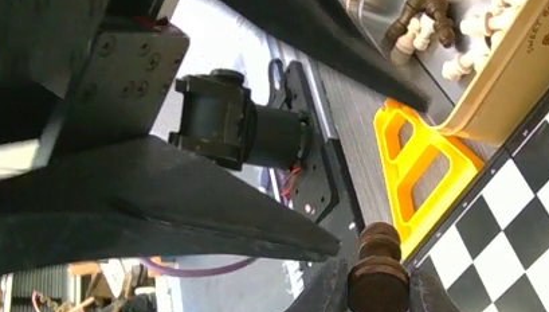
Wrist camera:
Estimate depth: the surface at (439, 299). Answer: 4.3 inches
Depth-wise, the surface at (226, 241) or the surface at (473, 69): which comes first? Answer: the surface at (226, 241)
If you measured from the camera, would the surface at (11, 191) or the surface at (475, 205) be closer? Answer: the surface at (11, 191)
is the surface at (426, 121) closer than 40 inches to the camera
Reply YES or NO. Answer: YES
